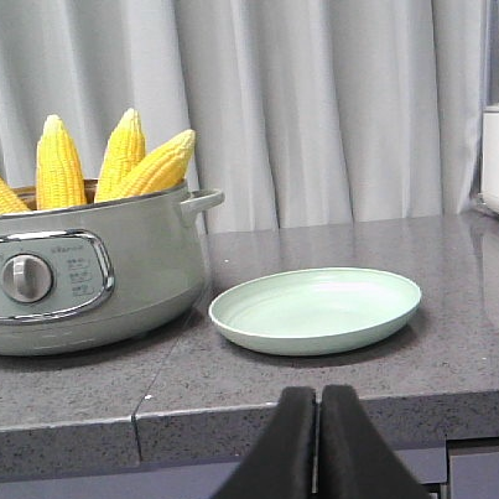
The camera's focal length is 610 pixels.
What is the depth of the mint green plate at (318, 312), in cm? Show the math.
Physical size: about 19.0 cm
Edge pixels: (208, 312), (415, 312)
Size in pixels = 415 - 208 = 207 px
Distance = focal length * physical size / size in pixels = 610 * 19.0 / 207 = 56.0 cm
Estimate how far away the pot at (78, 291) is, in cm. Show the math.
Physical size: about 12.2 cm
Edge pixels: (72, 209), (83, 348)
Size in pixels = sqrt((83 - 72)^2 + (348 - 209)^2) = 139 px
Distance = focal length * physical size / size in pixels = 610 * 12.2 / 139 = 53.5 cm
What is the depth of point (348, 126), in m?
1.018
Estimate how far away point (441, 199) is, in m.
1.051
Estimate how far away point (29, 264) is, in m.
0.494
